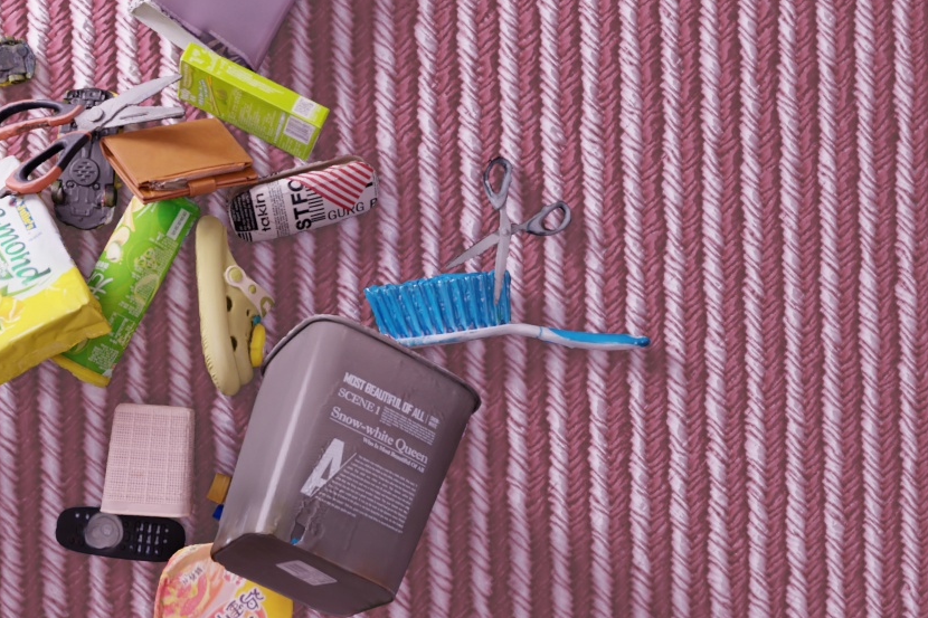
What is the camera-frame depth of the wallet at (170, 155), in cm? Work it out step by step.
Edges: (115, 171), (244, 149)
True size parallel to the image plane ≈ 13.3 cm
Apparent size = √((244 − 115)² + (171 − 149)²) = 131 px
Focal length ≈ 1030 px
Distance from the camera = focal length × true size / apparent size = 1030 × 13.3 / 131 = 104.6 cm
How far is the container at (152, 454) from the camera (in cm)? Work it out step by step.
Edges: (146, 404), (146, 516)
True size parallel to the image plane ≈ 11.6 cm
Apparent size = 516 − 404 = 112 px
Distance from the camera = focal length × true size / apparent size = 1030 × 11.6 / 112 = 106.7 cm
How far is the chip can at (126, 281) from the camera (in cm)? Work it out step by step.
Edges: (180, 197), (80, 380)
True size parallel to the image plane ≈ 21.6 cm
Apparent size = √((180 − 80)² + (380 − 197)²) = 209 px
Distance from the camera = focal length × true size / apparent size = 1030 × 21.6 / 209 = 106.4 cm
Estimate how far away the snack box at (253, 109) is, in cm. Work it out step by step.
Edges: (179, 66), (317, 135)
True size parallel to the image plane ≈ 16.2 cm
Apparent size = √((317 − 179)² + (135 − 66)²) = 154 px
Distance from the camera = focal length × true size / apparent size = 1030 × 16.2 / 154 = 108.4 cm
